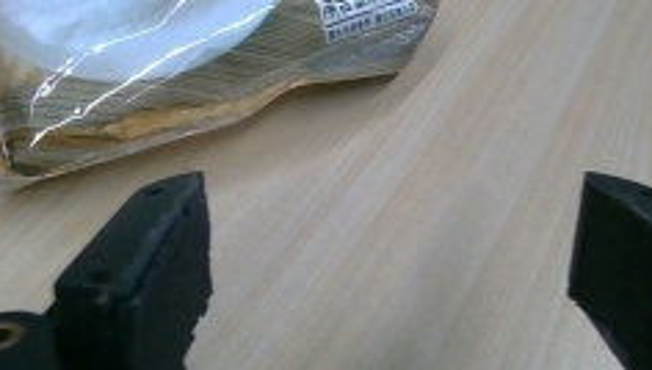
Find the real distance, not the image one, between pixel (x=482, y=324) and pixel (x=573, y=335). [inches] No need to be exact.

1 inch

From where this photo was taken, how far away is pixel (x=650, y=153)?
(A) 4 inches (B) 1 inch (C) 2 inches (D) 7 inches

(D) 7 inches

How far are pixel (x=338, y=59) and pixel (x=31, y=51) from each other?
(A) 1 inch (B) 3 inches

(B) 3 inches

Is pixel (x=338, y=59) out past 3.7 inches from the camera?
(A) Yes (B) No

(A) Yes

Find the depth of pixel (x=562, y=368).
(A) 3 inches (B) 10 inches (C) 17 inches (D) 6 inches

(D) 6 inches

